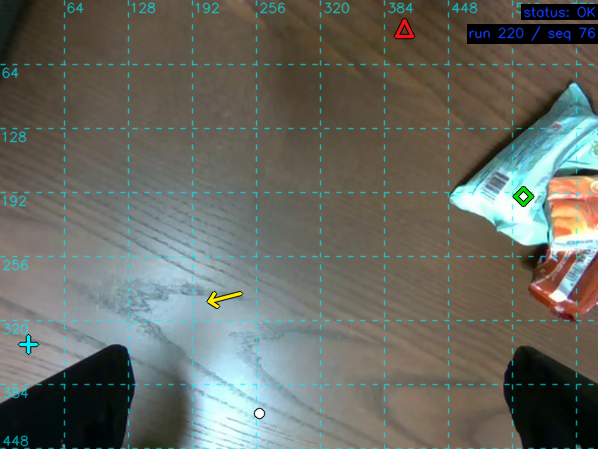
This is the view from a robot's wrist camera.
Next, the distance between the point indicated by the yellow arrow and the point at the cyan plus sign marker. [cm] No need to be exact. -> around 14 cm
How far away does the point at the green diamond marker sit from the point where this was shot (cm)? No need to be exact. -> around 27 cm
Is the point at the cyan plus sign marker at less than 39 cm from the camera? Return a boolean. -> true
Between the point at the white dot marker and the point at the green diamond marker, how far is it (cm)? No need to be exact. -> around 26 cm
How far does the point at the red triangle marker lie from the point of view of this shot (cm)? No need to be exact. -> around 29 cm
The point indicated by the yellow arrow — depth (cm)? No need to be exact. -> around 31 cm
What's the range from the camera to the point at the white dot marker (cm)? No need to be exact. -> around 33 cm
